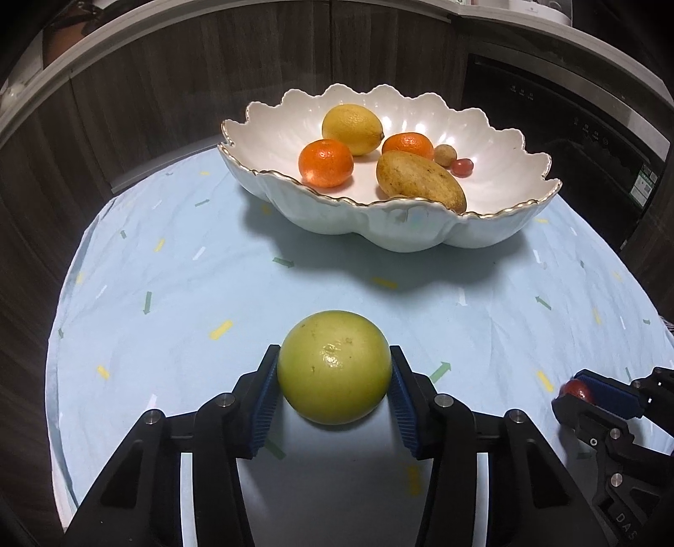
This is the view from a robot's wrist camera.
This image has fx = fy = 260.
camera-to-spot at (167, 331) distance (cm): 13.0
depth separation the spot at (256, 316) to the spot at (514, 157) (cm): 4.4
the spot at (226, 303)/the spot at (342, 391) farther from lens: spot at (226, 303)
